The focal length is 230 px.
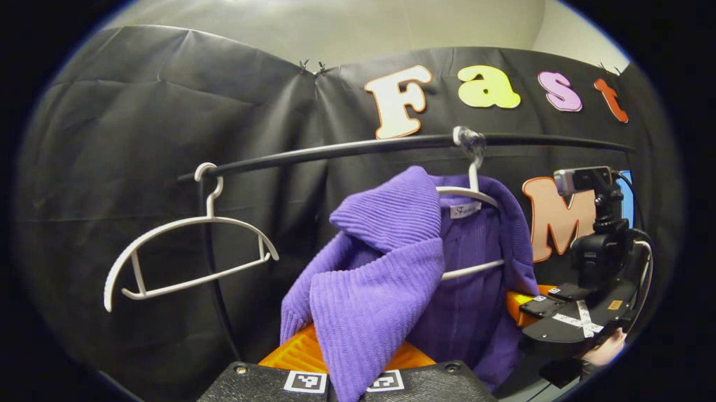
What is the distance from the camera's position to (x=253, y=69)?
0.63m

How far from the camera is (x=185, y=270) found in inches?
15.31

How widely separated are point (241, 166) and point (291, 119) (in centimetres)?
59.8

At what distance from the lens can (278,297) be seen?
23.33 inches

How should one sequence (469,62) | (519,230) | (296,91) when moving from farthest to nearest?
1. (296,91)
2. (469,62)
3. (519,230)

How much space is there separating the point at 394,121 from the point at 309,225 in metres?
0.52

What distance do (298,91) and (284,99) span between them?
118 millimetres

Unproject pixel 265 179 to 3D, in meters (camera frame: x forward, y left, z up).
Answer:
(0.624, 0.272, 0.074)

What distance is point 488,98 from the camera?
605 millimetres

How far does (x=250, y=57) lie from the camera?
61.4 cm

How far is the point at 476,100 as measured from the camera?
0.63 meters

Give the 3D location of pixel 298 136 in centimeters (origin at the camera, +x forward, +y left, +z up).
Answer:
(78.9, 22.1, 27.5)

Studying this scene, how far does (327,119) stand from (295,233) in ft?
1.84

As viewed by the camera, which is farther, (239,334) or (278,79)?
(278,79)

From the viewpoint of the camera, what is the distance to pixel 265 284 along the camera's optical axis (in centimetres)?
56.1

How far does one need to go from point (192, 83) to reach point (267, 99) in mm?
295

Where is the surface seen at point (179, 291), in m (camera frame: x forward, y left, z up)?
(0.361, 0.416, -0.238)

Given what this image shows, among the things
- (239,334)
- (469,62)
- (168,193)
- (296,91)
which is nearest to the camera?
(168,193)

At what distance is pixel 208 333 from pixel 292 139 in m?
0.76

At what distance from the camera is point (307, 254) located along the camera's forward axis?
29.16 inches

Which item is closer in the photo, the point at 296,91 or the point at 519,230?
the point at 519,230

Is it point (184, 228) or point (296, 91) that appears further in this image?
point (296, 91)

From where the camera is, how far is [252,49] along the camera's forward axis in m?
0.62
